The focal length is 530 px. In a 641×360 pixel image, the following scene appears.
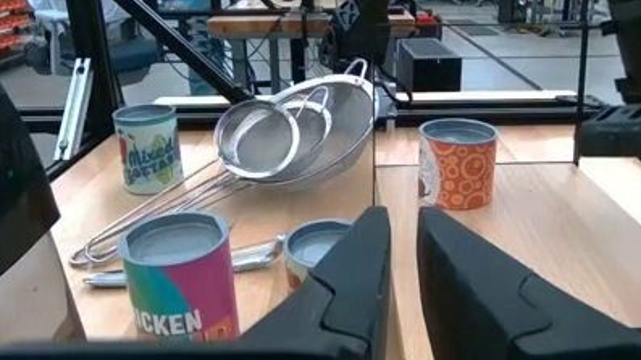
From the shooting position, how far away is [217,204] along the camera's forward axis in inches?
21.52

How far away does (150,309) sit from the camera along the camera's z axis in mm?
312

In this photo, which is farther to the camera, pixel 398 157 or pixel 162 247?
pixel 398 157

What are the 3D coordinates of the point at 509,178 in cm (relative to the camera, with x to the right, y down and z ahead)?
(17.6, -0.1, 47.9)

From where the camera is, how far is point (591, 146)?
315 mm

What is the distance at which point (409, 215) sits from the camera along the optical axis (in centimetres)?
41.5

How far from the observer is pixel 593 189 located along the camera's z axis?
1.473ft

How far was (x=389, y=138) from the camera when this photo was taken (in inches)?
28.07

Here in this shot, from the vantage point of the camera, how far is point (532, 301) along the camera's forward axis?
0.07 metres

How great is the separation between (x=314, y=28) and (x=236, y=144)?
105.7cm

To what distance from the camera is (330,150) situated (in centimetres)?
55.3

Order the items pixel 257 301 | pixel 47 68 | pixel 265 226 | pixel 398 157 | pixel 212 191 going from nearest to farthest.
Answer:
pixel 257 301
pixel 265 226
pixel 212 191
pixel 398 157
pixel 47 68

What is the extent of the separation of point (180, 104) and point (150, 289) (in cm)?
54.8

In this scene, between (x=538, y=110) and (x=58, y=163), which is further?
(x=538, y=110)

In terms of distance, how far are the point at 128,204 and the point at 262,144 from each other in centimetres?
15.3

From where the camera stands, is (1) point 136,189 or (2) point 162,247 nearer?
(2) point 162,247

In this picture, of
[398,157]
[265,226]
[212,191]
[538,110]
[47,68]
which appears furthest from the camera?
[47,68]

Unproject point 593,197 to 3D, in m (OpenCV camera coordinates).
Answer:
(0.233, 0.015, 0.432)

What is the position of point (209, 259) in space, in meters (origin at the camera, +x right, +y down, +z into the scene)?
(-0.063, 0.045, 0.311)

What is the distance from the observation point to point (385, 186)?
1.553 ft

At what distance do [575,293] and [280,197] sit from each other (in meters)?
0.32

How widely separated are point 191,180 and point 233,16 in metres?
1.08

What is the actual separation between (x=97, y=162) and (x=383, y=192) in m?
0.40
